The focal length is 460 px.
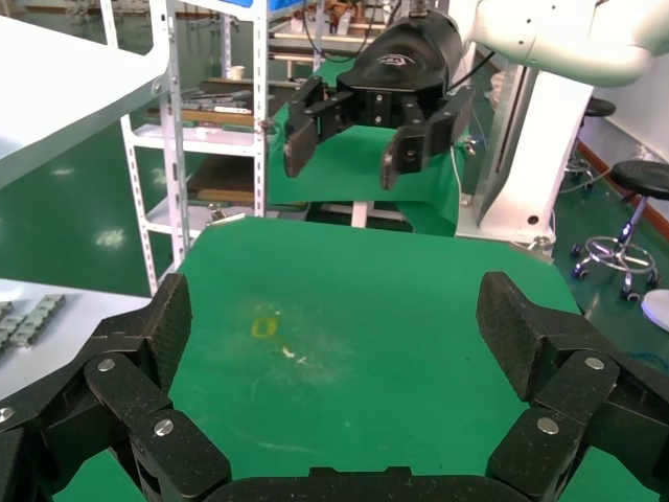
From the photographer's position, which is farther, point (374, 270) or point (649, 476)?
point (374, 270)

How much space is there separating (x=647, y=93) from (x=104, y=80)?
3.286 metres

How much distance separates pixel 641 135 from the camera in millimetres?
2899

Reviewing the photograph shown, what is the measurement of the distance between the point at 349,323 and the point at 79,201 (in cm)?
233.1

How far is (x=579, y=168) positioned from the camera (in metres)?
3.216

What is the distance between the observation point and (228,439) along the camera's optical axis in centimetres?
44.3

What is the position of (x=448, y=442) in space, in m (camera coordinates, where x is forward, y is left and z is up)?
(0.474, -0.117, -0.198)

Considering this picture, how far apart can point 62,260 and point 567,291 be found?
2.025m

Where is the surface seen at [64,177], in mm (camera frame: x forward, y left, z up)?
(2630, 1637, 446)

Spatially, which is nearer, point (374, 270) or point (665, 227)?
point (374, 270)

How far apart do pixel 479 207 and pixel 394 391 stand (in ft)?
5.836

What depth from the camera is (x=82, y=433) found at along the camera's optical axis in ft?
0.312

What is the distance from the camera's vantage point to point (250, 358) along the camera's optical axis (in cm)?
53.8

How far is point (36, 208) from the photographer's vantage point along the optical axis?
231.3 cm

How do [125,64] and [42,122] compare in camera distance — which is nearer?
[42,122]

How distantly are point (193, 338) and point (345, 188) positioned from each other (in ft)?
3.754

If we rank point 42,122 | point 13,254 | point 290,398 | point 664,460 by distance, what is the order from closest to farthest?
point 664,460 → point 42,122 → point 290,398 → point 13,254

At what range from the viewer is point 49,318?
704mm

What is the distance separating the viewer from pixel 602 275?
233.4 cm

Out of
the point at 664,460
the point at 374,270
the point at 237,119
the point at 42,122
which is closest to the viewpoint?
the point at 664,460

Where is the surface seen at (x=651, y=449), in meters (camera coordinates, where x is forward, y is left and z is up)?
(0.100, -0.067, -0.042)

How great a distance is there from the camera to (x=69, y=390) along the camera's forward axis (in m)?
0.098

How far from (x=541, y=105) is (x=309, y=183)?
3.076 feet
